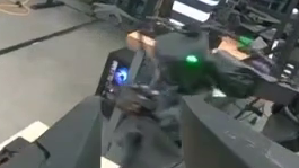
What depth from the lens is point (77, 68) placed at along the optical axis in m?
3.332

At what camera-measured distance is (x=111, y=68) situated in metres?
2.583

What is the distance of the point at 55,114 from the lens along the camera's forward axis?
256.8 centimetres

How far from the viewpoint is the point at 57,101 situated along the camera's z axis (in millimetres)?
2731

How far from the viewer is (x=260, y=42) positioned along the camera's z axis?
2.570 m

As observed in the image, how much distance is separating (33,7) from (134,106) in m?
4.238

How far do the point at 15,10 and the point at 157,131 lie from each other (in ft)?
13.262

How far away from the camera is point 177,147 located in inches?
18.74

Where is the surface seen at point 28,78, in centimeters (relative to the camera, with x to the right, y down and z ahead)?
(-96.9, -4.3, 285.5)

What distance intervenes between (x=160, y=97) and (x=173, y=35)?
3.51 inches

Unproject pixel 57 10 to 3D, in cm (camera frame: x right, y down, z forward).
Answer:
(-120.0, -95.6, 463.0)

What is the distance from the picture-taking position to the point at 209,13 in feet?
8.388

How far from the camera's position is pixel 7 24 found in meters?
3.631

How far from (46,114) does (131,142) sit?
2128 mm

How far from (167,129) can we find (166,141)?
17 millimetres

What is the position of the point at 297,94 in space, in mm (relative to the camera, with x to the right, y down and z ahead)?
(266, 17, 698)

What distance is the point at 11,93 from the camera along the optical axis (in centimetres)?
259.0
